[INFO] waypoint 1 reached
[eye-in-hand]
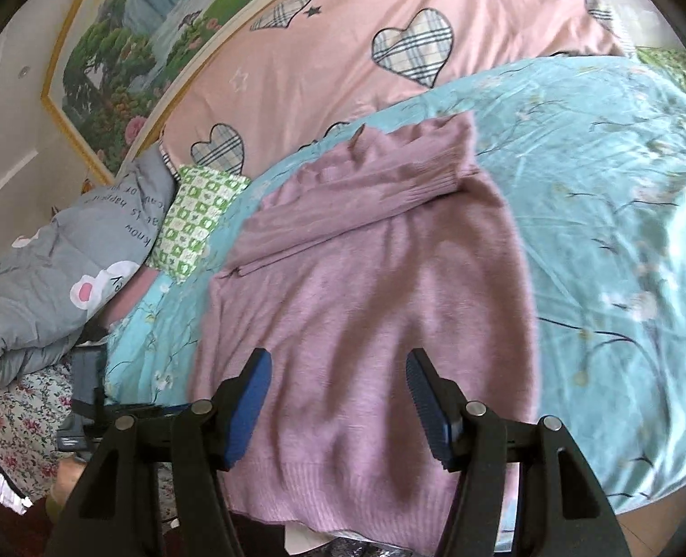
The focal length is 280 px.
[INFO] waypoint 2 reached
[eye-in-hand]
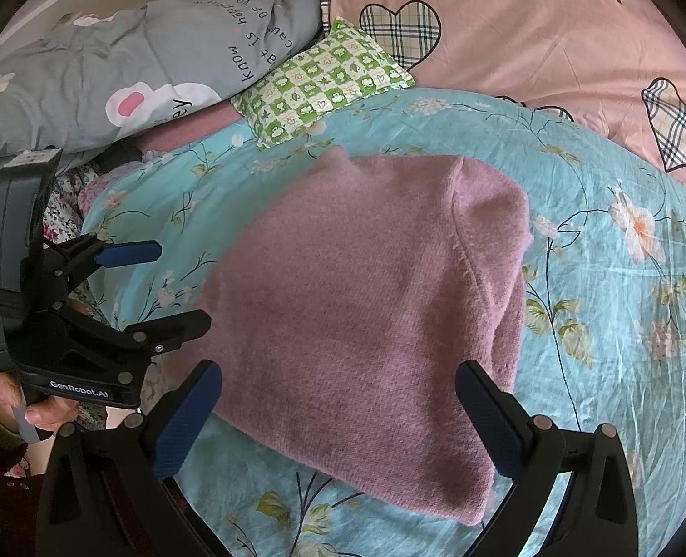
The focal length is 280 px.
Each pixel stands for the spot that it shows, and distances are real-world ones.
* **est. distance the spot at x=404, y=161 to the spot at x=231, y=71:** 43 cm
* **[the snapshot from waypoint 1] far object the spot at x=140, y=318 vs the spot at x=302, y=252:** the spot at x=140, y=318
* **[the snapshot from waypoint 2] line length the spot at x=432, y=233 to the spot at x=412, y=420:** 12 cm
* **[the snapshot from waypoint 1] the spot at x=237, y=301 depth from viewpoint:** 40 cm
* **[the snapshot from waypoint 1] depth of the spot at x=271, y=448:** 19 cm
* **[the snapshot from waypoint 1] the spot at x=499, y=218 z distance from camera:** 21 cm
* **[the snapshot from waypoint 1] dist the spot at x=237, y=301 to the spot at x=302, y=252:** 13 cm
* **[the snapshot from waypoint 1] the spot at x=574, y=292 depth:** 13 cm
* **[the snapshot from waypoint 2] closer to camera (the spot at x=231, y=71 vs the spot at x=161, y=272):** the spot at x=161, y=272
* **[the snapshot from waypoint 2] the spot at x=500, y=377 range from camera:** 12 cm
